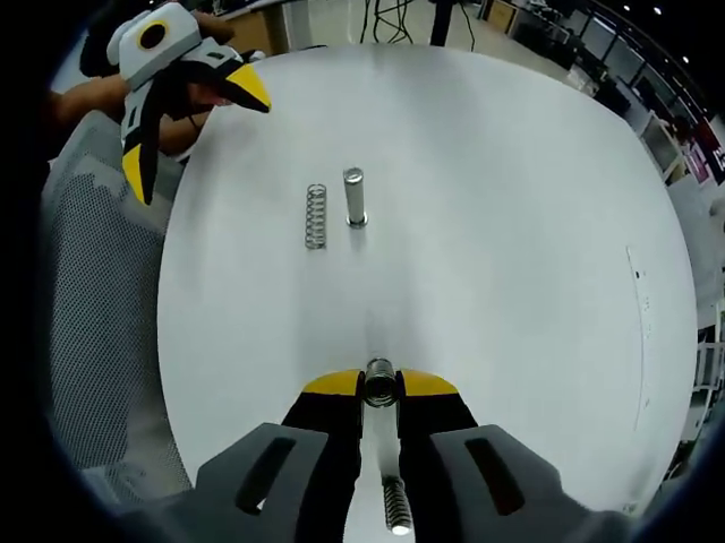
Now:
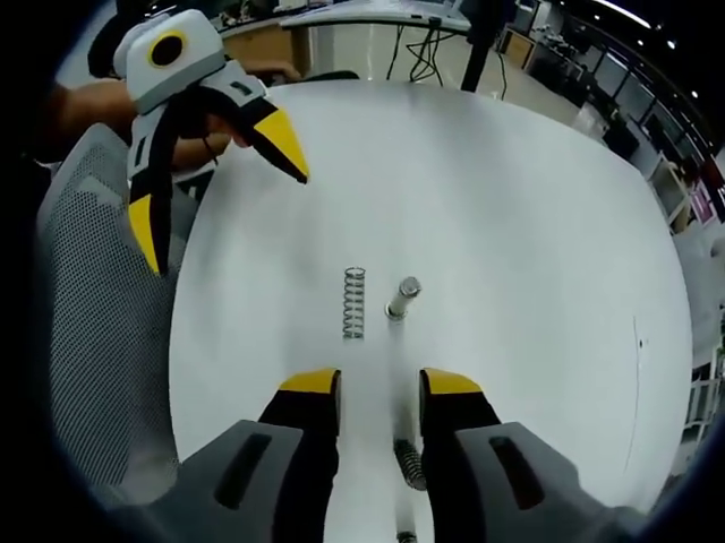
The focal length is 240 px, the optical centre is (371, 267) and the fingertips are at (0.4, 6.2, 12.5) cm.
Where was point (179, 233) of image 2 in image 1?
[166, 195]
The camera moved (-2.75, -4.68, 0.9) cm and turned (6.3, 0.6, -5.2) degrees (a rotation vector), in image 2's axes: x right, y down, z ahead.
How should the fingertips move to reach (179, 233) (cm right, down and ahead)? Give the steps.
Match in image 1: (166, 195)
Lens distortion: too large to triangulate
Estimated depth ≈ 19.6 cm
Right of the camera ≈ -20.8 cm
Down from the camera ≈ -3.6 cm
From the fingertips = (right, down, depth) − fingertips = (-20.8, -3.6, 19.6) − (0.4, 6.2, 12.5) = (-21.2, -9.8, 7.1) cm
Would closing now pinch that exact spot? no
